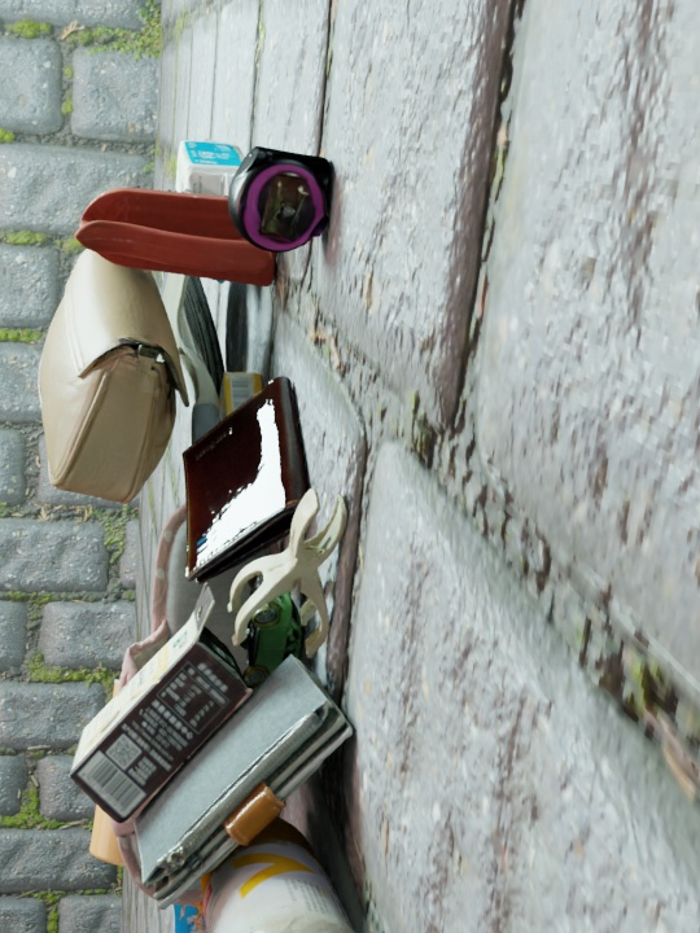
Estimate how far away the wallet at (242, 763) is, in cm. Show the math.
Endpoints: (140, 880), (327, 695)
Actual span ≈ 13.8 cm
Apparent span = √((327 − 140)² + (880 − 695)²) = 263 px
Focal length ≈ 1190 px
Distance = focal length × actual span / apparent span = 1190 × 13.8 / 263 = 62.4 cm
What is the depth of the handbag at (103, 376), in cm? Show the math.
Endpoints: (146, 270), (64, 490)
Actual span ≈ 17.9 cm
Apparent span = √((146 − 64)² + (490 − 270)²) = 235 px
Distance = focal length × actual span / apparent span = 1190 × 17.9 / 235 = 90.6 cm
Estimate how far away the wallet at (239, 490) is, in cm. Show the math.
Endpoints: (284, 377), (190, 579)
Actual span ≈ 14.3 cm
Apparent span = √((284 − 190)² + (579 − 377)²) = 223 px
Distance = focal length × actual span / apparent span = 1190 × 14.3 / 223 = 76.3 cm
